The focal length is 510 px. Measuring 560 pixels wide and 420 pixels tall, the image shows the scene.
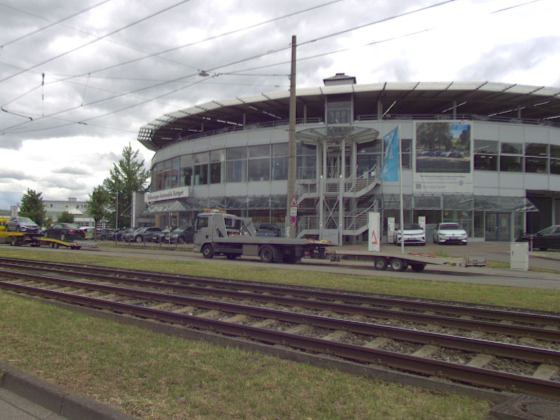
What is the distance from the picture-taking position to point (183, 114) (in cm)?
4858

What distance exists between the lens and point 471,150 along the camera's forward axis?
141 feet

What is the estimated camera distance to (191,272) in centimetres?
1679

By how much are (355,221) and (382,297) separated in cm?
2658

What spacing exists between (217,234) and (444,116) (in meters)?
24.4

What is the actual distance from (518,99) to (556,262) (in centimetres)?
2222

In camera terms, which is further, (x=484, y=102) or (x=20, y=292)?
(x=484, y=102)

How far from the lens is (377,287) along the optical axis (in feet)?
42.8

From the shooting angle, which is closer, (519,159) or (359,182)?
(359,182)

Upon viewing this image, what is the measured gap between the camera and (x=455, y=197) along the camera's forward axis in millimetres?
42707

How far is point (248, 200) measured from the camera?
150 ft

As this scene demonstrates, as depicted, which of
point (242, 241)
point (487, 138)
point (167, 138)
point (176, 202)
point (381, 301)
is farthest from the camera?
point (167, 138)

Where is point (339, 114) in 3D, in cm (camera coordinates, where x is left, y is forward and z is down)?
(-551, 5058, -892)

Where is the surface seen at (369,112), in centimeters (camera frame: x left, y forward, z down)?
(-821, 4988, -890)

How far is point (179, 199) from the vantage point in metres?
50.6

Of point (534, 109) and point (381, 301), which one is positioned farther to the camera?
point (534, 109)

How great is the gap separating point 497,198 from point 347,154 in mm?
12020

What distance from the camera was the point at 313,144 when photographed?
41.8m

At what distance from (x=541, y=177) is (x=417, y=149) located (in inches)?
416

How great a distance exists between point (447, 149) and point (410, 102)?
18.2ft

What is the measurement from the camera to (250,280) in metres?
14.8

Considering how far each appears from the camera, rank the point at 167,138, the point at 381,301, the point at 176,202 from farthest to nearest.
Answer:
the point at 167,138, the point at 176,202, the point at 381,301

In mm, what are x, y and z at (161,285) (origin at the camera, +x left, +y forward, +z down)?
(3481, 14721, 2165)
